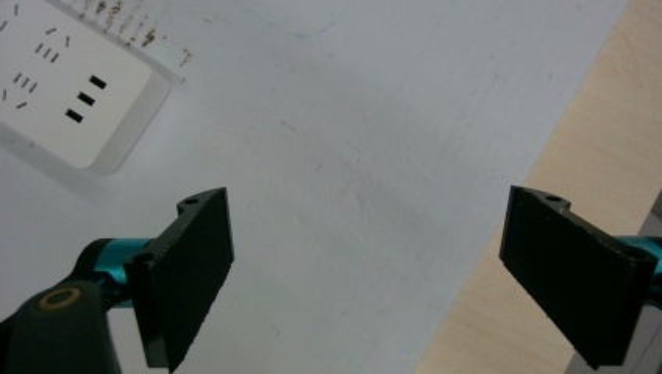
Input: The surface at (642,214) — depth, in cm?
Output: Depth: 27.0cm.
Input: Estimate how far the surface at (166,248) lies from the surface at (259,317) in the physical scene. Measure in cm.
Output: Just about 20.1cm.
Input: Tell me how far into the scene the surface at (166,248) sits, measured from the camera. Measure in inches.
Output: The camera is 2.7in from the surface at (166,248).
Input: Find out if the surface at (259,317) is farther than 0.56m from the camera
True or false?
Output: False
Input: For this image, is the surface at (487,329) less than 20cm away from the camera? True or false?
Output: False
